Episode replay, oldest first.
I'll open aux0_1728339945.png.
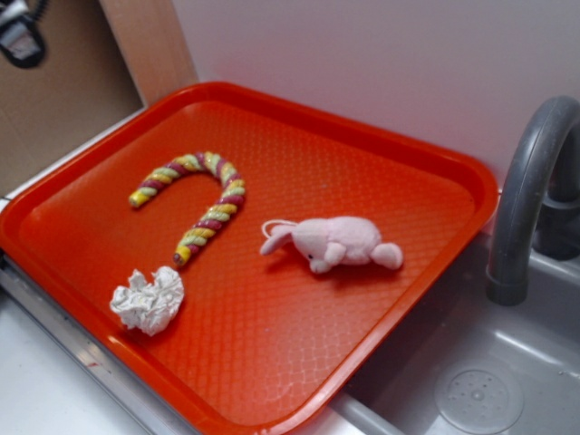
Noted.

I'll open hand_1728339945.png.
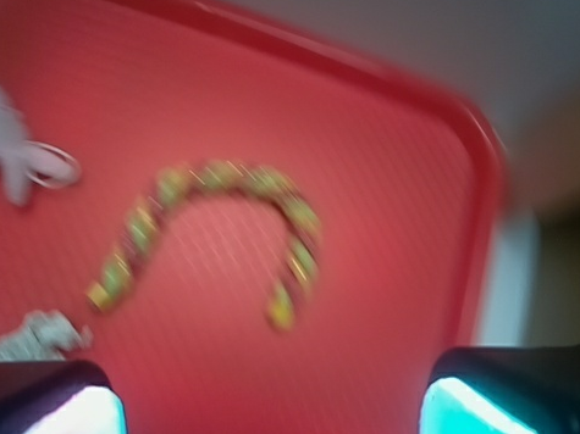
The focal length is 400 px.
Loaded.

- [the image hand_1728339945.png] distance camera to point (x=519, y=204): 13.0 inches.
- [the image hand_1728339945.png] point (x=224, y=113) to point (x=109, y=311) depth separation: 1.9 inches.
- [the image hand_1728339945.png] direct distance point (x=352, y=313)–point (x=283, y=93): 7.0 inches.
